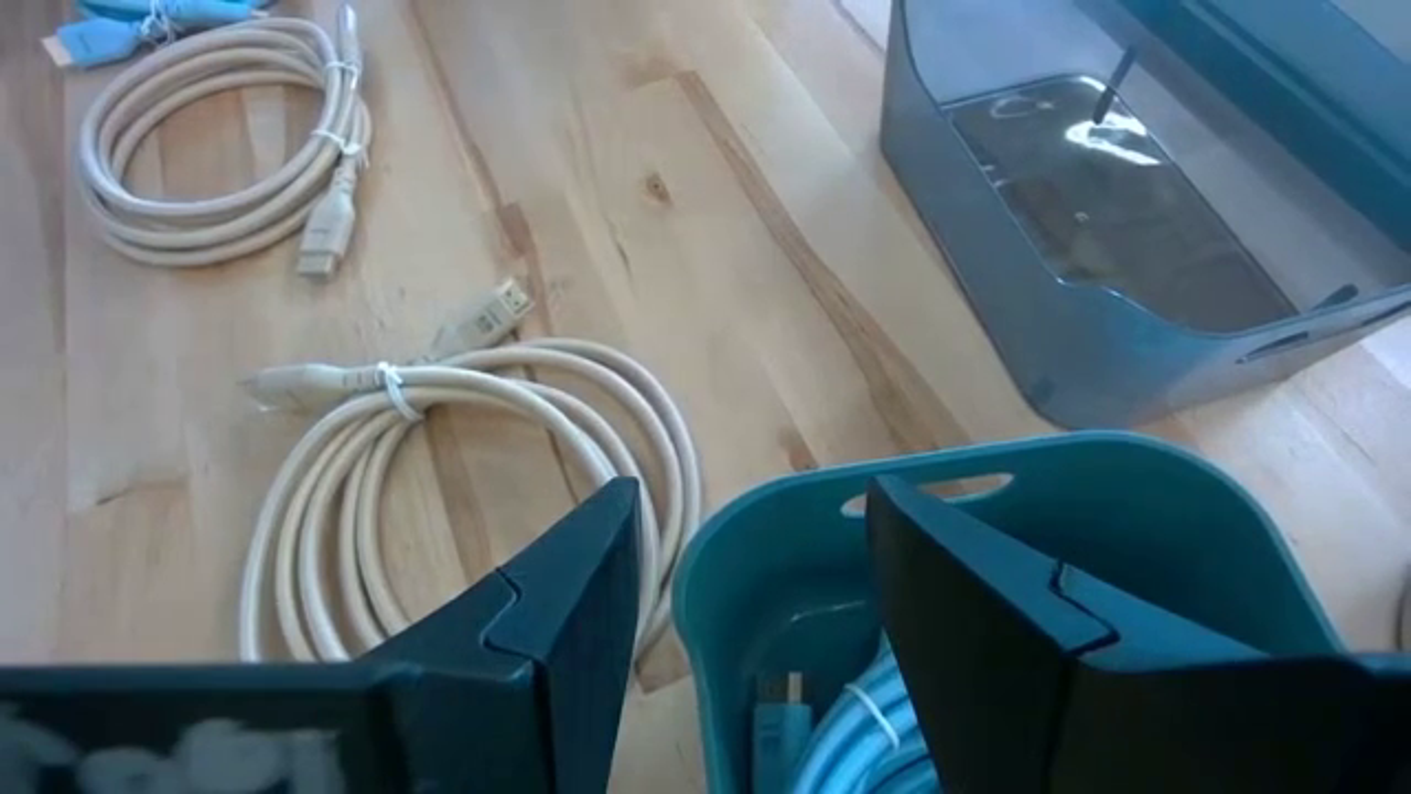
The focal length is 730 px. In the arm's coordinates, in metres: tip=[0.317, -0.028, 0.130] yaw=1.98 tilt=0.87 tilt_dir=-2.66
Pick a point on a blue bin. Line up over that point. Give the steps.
Blue bin: at (1147, 512)
Going straight down, the gripper lands at: (772, 663)
Gap right in the image ≈ 0.104 m
Gap up in the image ≈ 0.031 m
Image right, in the arm's axes = (cos(yaw), sin(yaw)) = (cos(1.98), sin(1.98)) = (-0.398, 0.917)
Image up, in the arm's axes = (-sin(yaw), cos(yaw)) = (-0.917, -0.398)
Move = gap right * image right + gap up * image up = 0.104 * (-0.398, 0.917) + 0.031 * (-0.917, -0.398) = (-0.070, 0.083) m
New position = tip + move = (0.317, -0.028) + (-0.070, 0.083) = (0.247, 0.055) m
Distance to move = sqrt((-0.070)^2 + 0.083^2) = 0.109 m
Lined up to begin with (within 0.02 m)? 0.109 >= 0.02, so no
